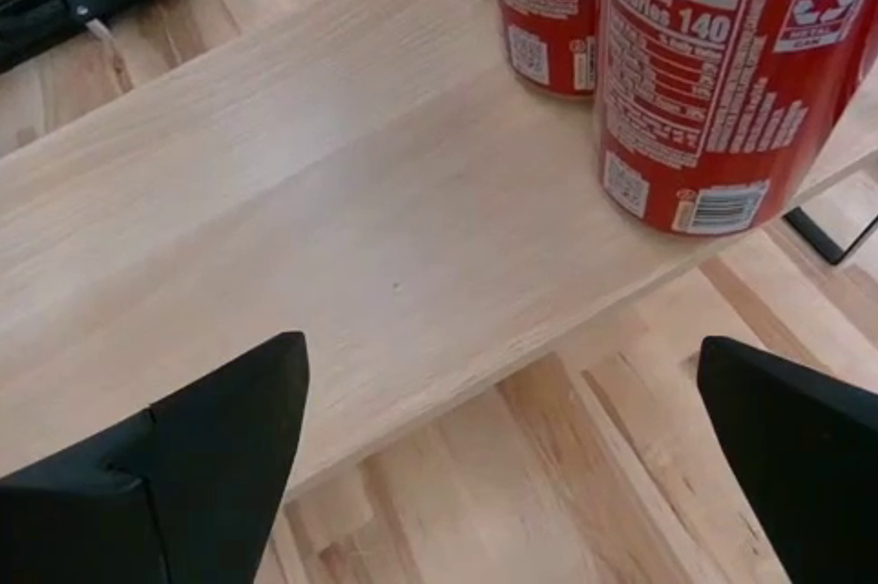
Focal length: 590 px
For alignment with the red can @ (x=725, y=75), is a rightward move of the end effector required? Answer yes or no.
yes
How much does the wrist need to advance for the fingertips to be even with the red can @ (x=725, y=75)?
approximately 3 cm
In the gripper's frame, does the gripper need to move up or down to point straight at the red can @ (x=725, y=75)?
up
